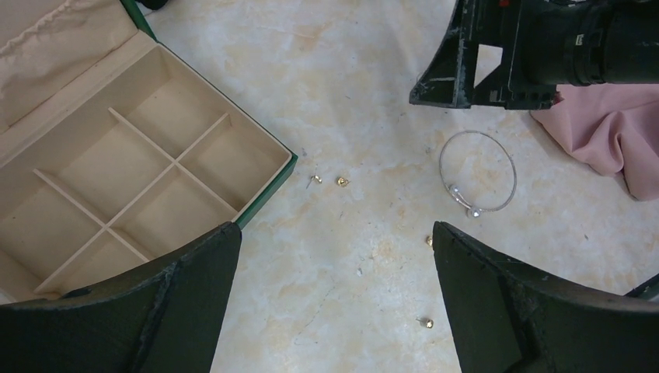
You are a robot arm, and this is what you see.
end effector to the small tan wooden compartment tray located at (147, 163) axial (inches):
6.0
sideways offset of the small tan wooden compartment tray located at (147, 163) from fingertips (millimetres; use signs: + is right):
-189
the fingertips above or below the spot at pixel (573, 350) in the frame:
above
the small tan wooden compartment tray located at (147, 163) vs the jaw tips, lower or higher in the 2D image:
higher
